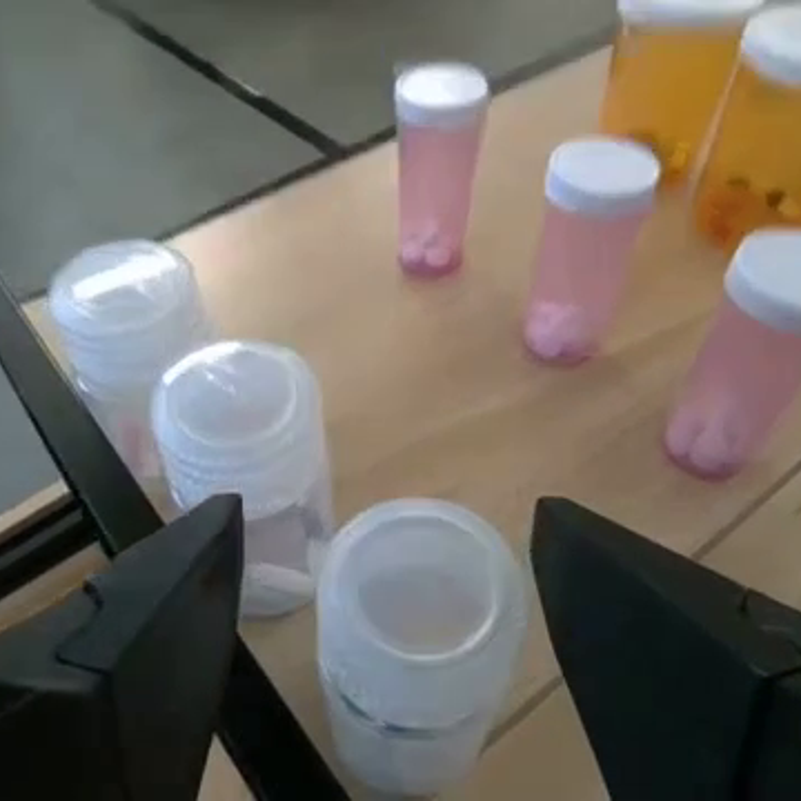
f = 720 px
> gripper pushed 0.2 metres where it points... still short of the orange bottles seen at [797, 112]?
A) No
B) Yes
A
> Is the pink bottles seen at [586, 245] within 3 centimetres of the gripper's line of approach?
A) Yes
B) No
B
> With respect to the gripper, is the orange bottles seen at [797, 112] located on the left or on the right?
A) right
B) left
A
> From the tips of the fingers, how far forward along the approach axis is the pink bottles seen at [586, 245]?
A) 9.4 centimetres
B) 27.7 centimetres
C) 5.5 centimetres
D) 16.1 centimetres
A
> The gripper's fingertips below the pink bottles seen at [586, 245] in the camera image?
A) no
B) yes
B
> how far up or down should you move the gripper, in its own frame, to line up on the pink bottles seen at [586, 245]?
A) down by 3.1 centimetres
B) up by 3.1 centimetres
B
